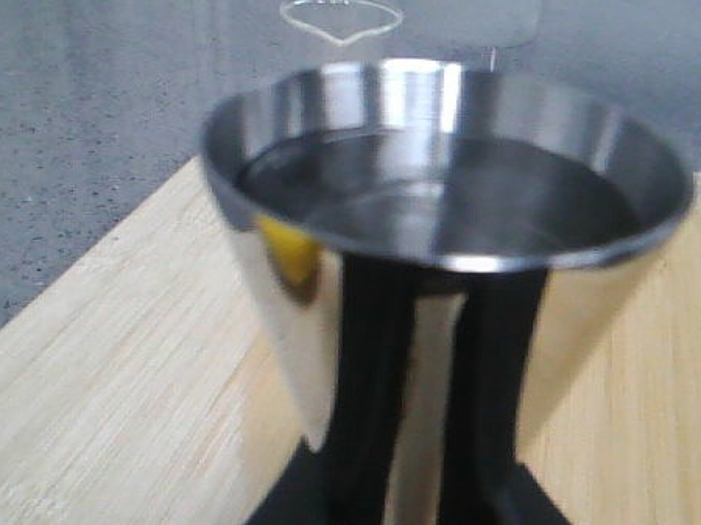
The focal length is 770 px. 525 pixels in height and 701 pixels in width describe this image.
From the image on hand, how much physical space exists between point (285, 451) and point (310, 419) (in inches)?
4.97

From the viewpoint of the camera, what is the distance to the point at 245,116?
9.5 cm

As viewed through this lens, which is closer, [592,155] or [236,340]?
[592,155]

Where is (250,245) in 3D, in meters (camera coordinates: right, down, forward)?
(-0.009, -0.002, 0.071)

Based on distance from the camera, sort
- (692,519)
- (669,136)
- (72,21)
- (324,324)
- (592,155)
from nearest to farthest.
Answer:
(324,324)
(592,155)
(692,519)
(669,136)
(72,21)

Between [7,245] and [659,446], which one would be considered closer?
[659,446]

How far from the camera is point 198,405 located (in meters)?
0.215

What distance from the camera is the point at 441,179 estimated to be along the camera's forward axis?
10.9 centimetres

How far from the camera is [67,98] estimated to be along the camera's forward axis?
1.377 feet

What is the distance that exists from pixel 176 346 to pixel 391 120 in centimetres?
14.5

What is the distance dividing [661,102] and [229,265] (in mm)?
315

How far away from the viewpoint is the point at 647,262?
0.231ft

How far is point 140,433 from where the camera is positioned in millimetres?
206

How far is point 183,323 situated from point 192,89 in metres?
0.229

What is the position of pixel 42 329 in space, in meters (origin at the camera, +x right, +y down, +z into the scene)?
(-0.092, 0.020, 0.239)

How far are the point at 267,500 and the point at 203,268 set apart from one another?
189 mm

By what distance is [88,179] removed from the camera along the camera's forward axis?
1.147 feet

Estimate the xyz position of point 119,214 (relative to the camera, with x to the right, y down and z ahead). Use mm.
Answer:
(-95, -20, 327)

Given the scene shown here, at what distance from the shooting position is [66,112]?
0.405 metres

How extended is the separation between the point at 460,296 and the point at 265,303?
0.023 meters

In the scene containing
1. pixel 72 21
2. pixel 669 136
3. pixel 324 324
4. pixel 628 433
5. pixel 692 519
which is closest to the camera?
pixel 324 324

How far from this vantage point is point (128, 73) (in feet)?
1.483

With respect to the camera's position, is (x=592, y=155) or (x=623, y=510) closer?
(x=592, y=155)
